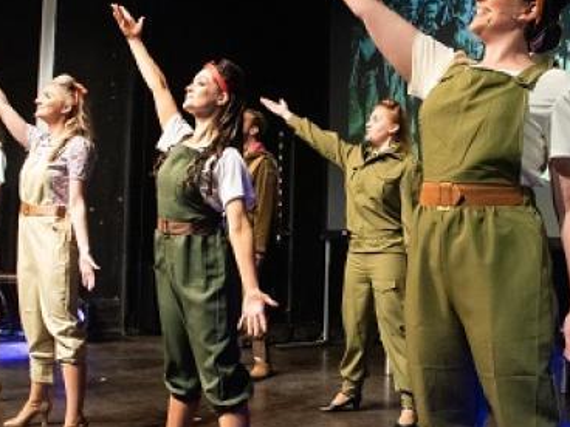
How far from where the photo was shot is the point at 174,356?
304 cm

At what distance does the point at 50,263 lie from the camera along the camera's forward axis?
151 inches

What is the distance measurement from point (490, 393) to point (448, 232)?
1.20 ft

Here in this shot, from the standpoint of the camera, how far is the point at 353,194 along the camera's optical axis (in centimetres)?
468

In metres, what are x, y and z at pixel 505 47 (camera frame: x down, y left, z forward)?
(-0.38, -0.50, 1.98)

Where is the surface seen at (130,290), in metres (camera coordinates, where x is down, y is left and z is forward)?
(0.73, 1.46, 8.33)

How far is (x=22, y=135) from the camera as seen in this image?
14.9ft

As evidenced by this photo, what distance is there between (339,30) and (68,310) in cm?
465

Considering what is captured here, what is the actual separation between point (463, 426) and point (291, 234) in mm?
5862

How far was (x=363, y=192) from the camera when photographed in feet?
15.1

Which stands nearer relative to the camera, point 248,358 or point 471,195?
point 471,195

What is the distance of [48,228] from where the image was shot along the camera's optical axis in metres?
3.87

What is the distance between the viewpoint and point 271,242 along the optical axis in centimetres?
819

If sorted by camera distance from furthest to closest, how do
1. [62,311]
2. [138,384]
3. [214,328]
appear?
[138,384] → [62,311] → [214,328]

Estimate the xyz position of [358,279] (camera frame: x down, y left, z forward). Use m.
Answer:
(0.36, -0.40, 4.70)

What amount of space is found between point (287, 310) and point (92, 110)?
265 cm

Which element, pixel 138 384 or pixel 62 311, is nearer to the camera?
pixel 62 311

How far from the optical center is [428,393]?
6.51ft

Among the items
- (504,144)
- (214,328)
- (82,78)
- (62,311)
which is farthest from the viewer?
(82,78)

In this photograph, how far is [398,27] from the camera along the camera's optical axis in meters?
2.13

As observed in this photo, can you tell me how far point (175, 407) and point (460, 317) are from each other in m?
1.48

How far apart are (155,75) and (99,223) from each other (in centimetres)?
511

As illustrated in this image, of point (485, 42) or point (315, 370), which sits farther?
point (315, 370)
